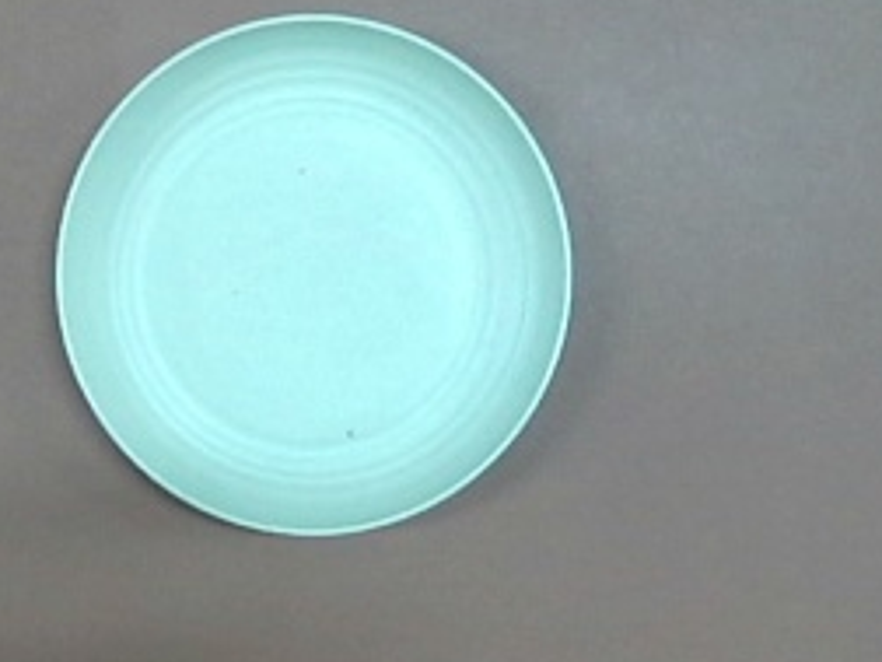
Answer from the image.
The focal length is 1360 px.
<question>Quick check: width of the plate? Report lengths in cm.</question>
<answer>22 cm</answer>
